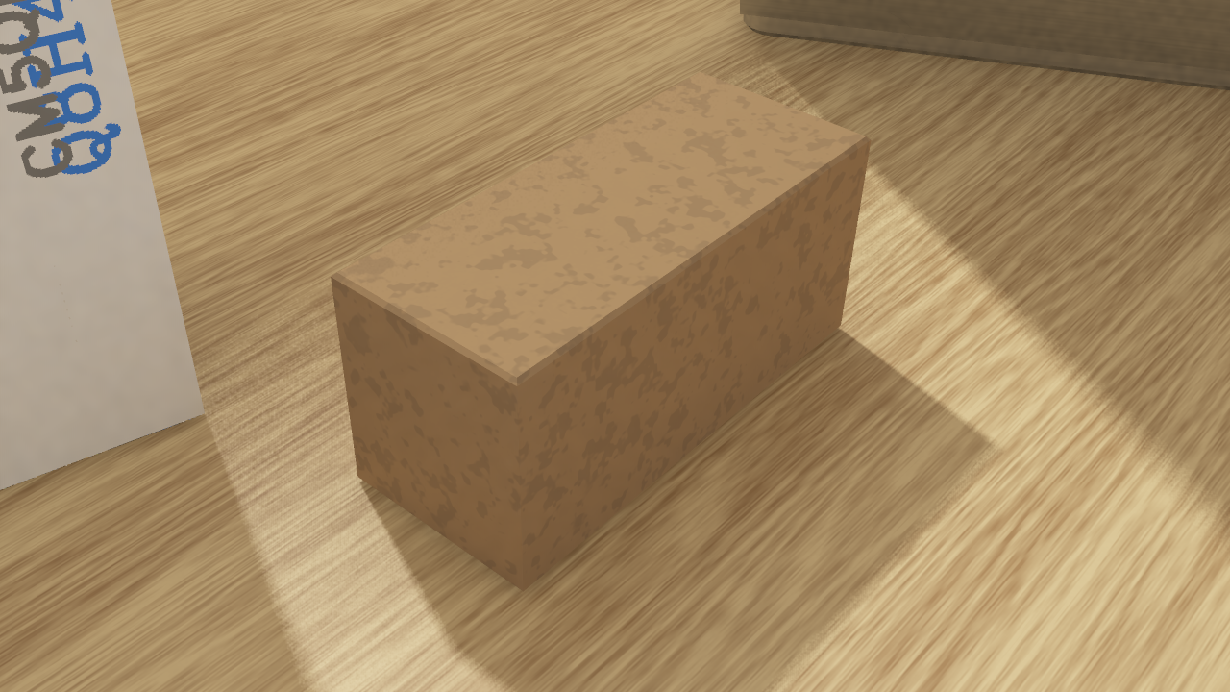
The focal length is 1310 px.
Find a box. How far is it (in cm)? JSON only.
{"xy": [596, 317], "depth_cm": 20.5}
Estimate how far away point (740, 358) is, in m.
0.25
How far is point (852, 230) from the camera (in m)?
0.27
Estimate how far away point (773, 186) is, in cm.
23.7
